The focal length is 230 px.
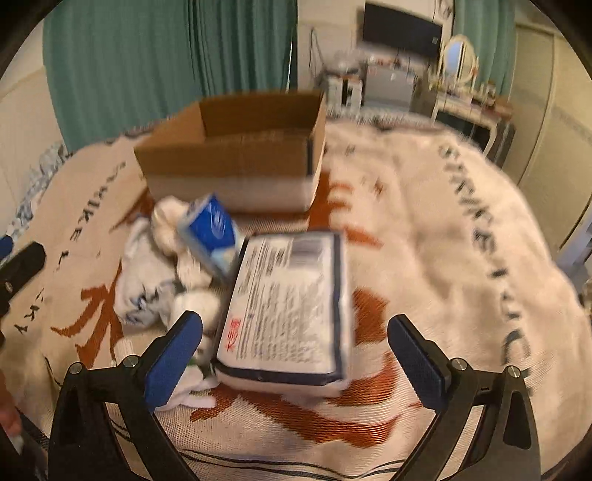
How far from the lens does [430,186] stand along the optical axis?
0.951 ft

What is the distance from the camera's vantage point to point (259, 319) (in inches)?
5.07

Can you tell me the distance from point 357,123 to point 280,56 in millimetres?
1771

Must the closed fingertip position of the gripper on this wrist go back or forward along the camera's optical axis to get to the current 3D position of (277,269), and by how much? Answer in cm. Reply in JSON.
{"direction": "forward", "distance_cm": 2.1}

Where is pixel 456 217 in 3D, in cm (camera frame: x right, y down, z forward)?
(21.3, -4.0, 24.5)

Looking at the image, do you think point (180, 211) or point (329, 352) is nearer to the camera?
point (329, 352)

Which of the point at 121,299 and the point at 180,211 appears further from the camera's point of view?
the point at 180,211

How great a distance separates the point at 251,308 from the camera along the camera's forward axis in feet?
0.441

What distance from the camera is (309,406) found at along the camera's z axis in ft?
0.439

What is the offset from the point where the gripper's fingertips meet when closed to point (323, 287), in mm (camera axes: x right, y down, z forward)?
(16, -13, 9)

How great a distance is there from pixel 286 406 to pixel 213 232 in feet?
0.480

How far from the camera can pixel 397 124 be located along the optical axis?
17.62 inches

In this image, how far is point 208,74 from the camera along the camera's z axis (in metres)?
1.539

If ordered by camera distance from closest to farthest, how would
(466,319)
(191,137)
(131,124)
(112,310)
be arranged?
1. (466,319)
2. (112,310)
3. (191,137)
4. (131,124)

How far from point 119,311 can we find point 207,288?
3.34 inches

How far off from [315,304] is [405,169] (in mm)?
297

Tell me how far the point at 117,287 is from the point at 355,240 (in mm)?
242

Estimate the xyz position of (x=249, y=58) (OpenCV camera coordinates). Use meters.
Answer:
(-0.409, -1.702, 1.490)

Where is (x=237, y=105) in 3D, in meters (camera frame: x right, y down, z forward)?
(-0.097, -0.237, 0.317)

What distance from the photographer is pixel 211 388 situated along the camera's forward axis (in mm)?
143

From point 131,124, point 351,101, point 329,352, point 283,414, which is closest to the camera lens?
point 329,352

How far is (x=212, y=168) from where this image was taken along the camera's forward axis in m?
0.212

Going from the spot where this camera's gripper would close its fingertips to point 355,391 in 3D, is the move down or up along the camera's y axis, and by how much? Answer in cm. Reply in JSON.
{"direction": "down", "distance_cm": 6.2}

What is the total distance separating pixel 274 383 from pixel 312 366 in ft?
0.074

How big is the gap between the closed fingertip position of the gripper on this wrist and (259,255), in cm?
5.2

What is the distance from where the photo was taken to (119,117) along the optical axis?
32.46 inches

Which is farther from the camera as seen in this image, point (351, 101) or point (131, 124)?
point (351, 101)
